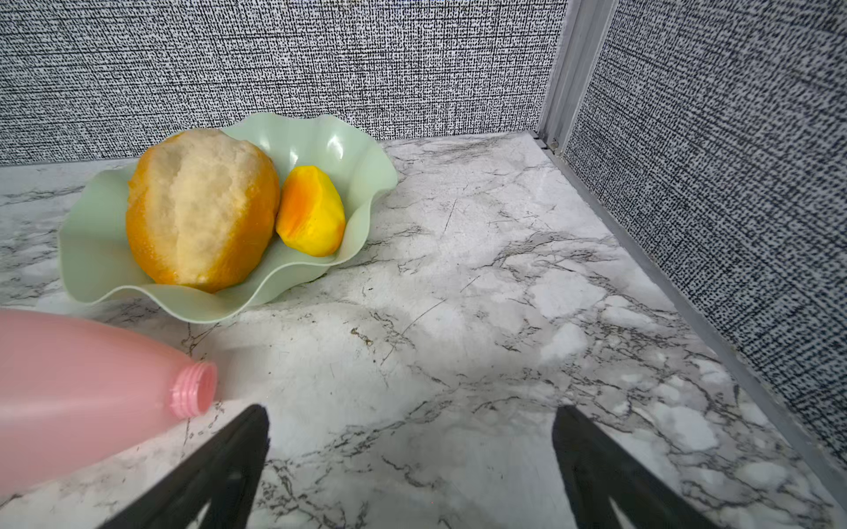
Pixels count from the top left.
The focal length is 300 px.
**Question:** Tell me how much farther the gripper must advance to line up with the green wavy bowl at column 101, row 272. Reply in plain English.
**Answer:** I'd say 8.9 cm.

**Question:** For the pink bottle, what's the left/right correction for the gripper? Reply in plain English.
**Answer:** Probably 14.7 cm to the left.

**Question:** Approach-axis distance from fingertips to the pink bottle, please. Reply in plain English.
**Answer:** Roughly 3.3 cm ahead of the tips.

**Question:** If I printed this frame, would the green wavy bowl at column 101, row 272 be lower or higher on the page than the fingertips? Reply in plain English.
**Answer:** The green wavy bowl at column 101, row 272 is higher in the frame.

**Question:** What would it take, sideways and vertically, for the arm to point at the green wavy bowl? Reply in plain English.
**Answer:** 18.6 cm to the left and 0.2 cm up, roughly.

